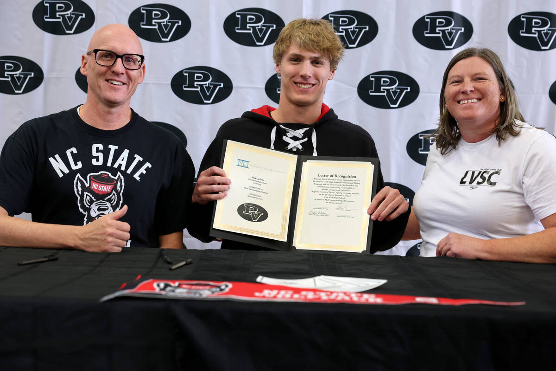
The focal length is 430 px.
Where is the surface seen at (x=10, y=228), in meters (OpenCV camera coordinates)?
(-0.95, 0.15, 1.55)

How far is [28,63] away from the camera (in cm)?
299

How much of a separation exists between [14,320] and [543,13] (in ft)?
11.5

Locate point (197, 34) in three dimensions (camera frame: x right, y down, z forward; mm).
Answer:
(-560, -1048, 3008)

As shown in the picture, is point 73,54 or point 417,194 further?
point 73,54

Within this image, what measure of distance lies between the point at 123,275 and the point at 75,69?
2.35 m

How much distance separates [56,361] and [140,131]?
131 cm

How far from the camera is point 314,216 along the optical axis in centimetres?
172

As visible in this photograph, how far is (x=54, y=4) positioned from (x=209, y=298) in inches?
114

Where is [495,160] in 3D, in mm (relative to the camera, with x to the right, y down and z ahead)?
(918, -105, 1837)

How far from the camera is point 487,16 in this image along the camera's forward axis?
302 centimetres

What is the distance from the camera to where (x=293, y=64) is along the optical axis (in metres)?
2.12

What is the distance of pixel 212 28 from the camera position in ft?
9.87

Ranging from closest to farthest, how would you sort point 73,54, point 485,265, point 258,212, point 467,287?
point 467,287
point 485,265
point 258,212
point 73,54

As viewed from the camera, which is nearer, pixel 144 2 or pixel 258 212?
pixel 258 212

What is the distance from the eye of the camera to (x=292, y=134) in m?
2.12

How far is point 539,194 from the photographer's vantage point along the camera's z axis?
167cm

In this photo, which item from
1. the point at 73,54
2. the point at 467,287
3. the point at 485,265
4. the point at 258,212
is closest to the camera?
the point at 467,287

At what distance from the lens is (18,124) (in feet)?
9.88

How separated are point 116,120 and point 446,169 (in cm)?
154

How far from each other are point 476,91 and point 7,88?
2.96 m

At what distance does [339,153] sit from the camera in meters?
2.12

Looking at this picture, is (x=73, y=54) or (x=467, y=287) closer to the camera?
(x=467, y=287)
